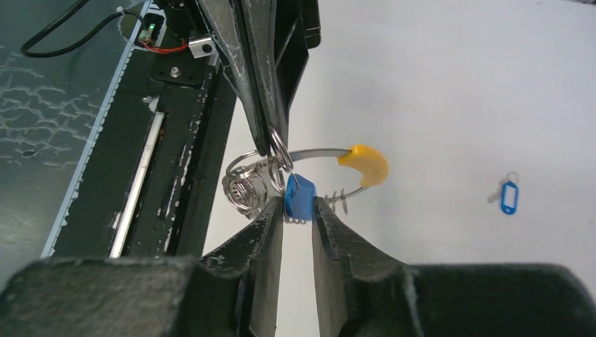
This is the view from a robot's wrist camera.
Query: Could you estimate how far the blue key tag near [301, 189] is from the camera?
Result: approx. 14.8 cm
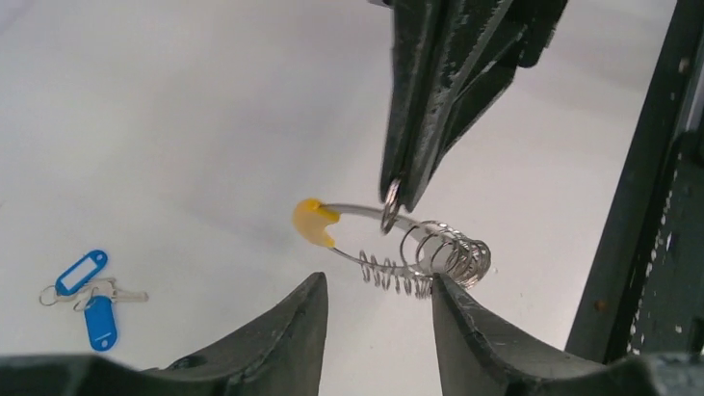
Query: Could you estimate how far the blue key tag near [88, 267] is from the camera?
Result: approx. 36.6 cm
